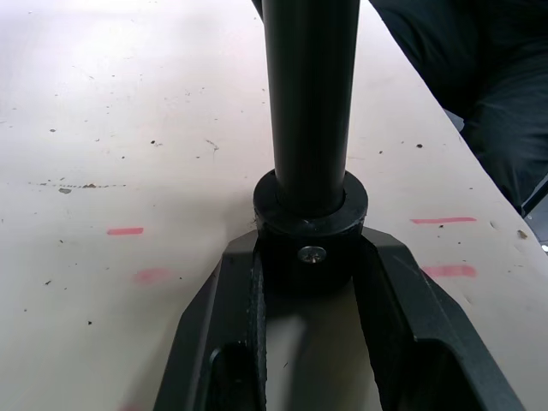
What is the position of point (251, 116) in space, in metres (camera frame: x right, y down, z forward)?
(-0.010, -0.040, 0.155)

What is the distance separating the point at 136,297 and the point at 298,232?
52 mm

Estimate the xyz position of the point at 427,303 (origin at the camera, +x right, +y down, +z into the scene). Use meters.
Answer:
(0.029, 0.019, 0.064)

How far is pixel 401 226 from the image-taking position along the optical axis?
115 millimetres

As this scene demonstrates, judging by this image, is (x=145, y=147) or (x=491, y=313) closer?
(x=491, y=313)

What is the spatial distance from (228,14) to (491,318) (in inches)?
9.01

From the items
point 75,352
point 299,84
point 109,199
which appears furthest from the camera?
point 109,199

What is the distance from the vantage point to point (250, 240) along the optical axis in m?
0.085

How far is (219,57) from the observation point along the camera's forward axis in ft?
0.630

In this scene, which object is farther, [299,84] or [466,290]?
[466,290]

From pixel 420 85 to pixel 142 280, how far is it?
0.168m

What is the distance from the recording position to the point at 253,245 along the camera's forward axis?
0.270 ft

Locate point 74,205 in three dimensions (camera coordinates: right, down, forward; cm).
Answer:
(-6.9, 0.0, 11.8)

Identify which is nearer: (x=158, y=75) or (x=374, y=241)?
(x=374, y=241)

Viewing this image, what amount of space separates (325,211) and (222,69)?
0.135m

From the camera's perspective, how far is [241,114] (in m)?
0.156

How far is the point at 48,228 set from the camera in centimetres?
11.1

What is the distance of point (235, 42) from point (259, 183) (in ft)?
0.495

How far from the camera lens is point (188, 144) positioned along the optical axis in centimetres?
14.1

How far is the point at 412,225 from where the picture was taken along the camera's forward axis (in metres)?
0.115

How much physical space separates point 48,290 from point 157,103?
98mm

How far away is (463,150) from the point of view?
5.67 inches

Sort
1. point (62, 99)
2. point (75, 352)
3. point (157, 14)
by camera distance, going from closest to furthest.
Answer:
point (75, 352), point (62, 99), point (157, 14)
